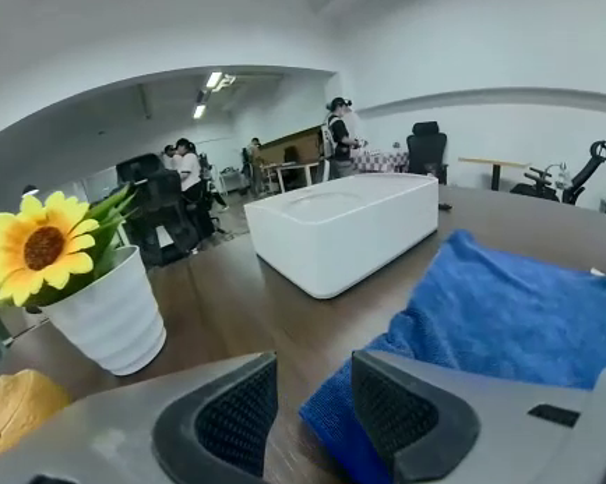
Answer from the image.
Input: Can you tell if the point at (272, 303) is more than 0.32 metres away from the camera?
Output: No
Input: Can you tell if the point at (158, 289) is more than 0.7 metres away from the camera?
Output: No
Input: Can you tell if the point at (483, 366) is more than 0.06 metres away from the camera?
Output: Yes
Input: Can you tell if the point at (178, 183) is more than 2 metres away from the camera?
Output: No
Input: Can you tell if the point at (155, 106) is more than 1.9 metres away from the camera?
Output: Yes
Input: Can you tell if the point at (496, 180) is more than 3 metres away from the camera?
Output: No
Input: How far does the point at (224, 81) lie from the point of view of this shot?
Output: 3.47 metres or so.
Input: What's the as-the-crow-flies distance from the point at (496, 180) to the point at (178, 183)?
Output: ~2.74 metres
